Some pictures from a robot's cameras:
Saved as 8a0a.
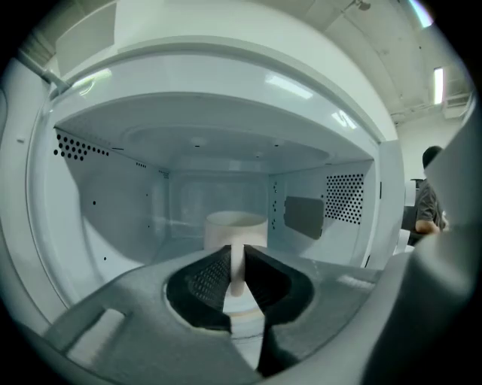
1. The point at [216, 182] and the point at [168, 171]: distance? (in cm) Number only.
12.5
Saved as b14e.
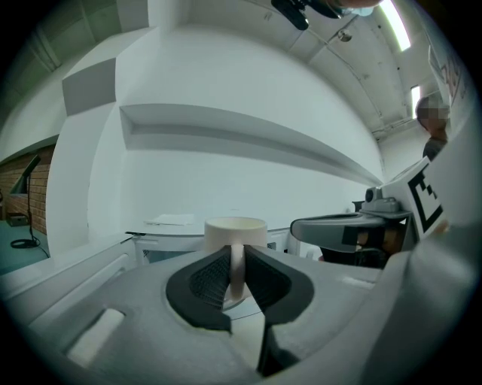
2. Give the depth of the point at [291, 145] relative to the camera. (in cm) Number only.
74.1
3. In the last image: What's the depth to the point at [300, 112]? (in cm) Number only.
60.7
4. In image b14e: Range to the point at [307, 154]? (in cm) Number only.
80.3
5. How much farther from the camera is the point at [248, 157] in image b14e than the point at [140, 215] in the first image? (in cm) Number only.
46.4
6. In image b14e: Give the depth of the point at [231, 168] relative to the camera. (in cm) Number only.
58.7
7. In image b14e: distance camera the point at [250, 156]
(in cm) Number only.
63.1
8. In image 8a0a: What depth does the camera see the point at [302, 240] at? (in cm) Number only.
19.5
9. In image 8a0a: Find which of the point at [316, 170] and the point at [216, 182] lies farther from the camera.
point at [216, 182]
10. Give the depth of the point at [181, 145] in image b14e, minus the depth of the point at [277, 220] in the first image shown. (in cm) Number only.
23.0
